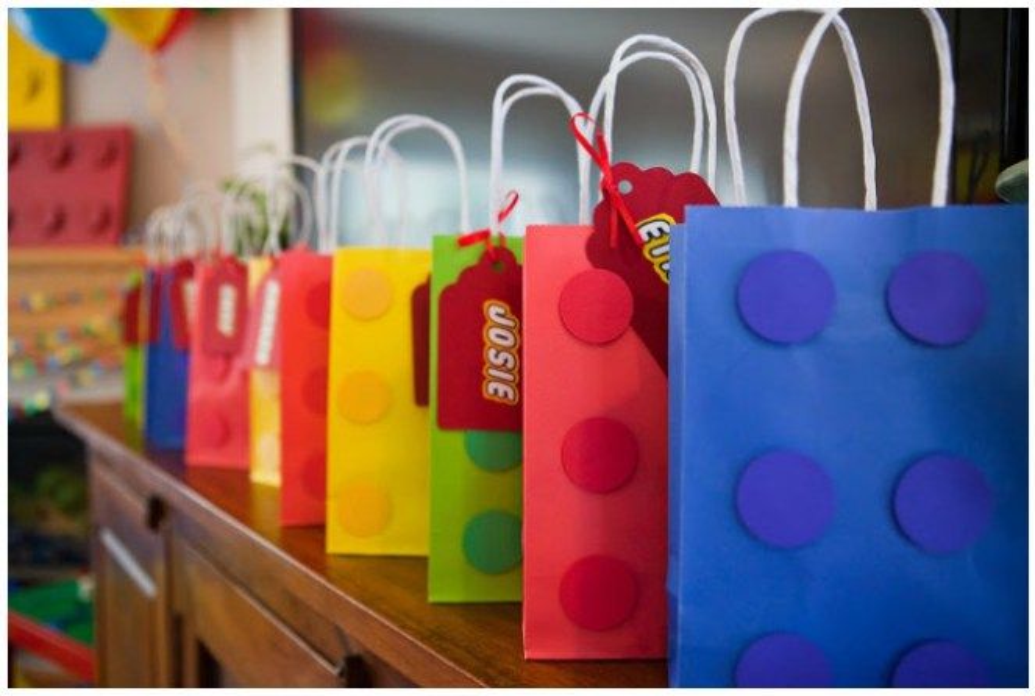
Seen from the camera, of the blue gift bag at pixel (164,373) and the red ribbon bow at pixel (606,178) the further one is the blue gift bag.
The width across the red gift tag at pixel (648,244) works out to 7.1 cm.
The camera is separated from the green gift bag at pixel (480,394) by 103.8 cm.
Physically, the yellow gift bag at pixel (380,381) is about 28.9 cm in length.
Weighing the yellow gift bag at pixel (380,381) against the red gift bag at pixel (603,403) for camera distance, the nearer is the red gift bag.
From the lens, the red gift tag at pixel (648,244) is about 95.2 cm away.
